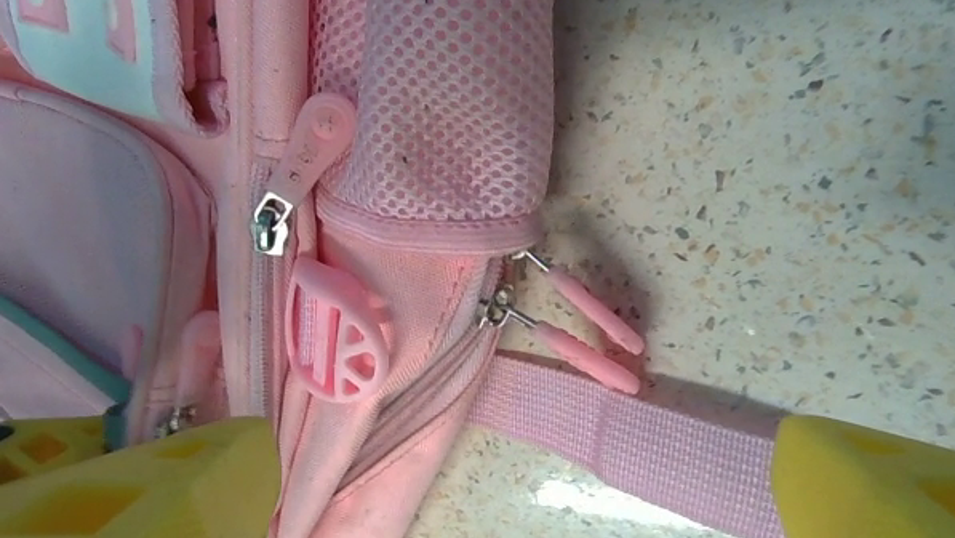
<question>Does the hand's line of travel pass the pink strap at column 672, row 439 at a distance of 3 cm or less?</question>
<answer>no</answer>
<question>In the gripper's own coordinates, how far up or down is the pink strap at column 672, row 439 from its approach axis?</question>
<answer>down by 4.7 cm</answer>
